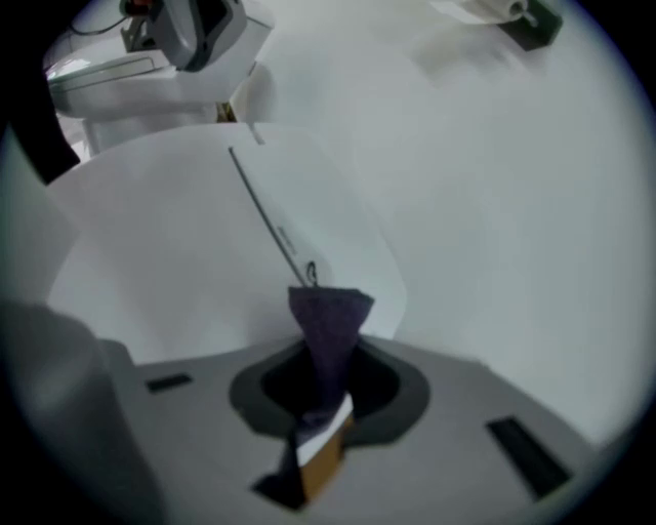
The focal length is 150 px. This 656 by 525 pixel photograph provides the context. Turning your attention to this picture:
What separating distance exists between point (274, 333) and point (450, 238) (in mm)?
383

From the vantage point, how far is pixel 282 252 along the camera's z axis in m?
0.153

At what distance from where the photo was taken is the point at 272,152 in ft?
0.570

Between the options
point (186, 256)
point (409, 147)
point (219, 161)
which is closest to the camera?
point (186, 256)

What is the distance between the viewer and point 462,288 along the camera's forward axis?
0.315 m

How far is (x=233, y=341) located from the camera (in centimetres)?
10.3

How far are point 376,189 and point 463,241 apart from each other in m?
0.238

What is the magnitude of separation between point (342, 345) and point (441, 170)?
14.49 inches

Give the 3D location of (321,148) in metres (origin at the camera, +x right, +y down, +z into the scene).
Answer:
(-0.017, -0.203, 0.244)

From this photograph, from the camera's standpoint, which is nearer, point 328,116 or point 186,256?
point 186,256

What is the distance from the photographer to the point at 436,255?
0.332 metres

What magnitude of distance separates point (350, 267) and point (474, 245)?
0.985ft

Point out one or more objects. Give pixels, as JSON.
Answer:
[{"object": "cloth", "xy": [328, 327]}, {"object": "lid", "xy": [164, 247]}]

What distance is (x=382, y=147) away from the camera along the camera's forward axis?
30.1 centimetres

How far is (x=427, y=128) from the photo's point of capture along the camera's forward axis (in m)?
0.231

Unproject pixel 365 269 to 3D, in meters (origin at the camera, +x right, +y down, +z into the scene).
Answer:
(0.052, 0.014, 0.229)

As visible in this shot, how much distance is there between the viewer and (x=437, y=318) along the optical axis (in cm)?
38.3

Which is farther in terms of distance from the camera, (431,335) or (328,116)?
(431,335)
